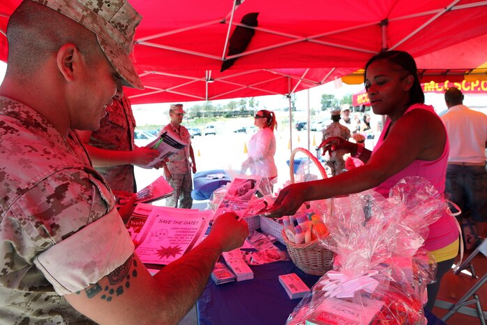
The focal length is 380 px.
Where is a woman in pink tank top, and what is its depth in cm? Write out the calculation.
Location: (391, 152)
Opposite edges: (393, 51), (427, 307)
Size in pixels = sqrt((427 - 393)**2 + (307 - 51)**2) = 258 px
Actual size ~ 115.2 cm
Distance from the camera = focal length * actual size / size in pixels = 380 * 115.2 / 258 = 169.7 cm
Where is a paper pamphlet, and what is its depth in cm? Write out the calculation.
Location: (171, 233)
Opposite edges: (137, 252), (211, 212)
Size in pixels = sqrt((211 - 137)**2 + (252 - 212)**2) = 84 px
Actual size ~ 32.0 cm
Distance from the camera = focal length * actual size / size in pixels = 380 * 32.0 / 84 = 144.8 cm
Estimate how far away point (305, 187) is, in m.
1.580
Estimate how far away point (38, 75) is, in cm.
93.9
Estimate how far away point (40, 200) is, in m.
0.828
